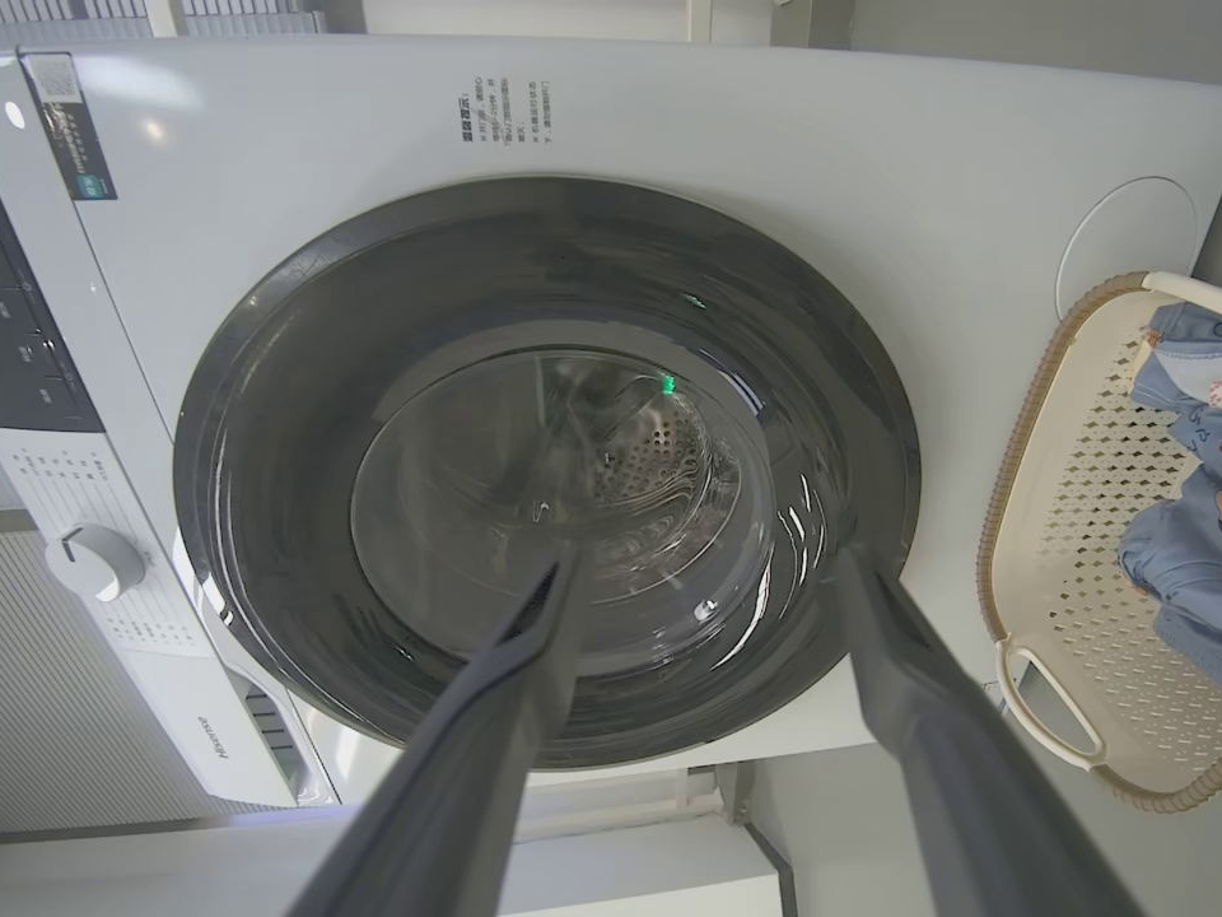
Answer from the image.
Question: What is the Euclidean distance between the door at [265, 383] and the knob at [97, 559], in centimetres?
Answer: Roughly 20.4 cm.

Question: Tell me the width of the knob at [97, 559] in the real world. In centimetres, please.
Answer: Roughly 5.1 cm.

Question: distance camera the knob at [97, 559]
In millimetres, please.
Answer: Roughly 385 mm.

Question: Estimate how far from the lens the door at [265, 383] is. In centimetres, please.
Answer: Roughly 31.5 cm.

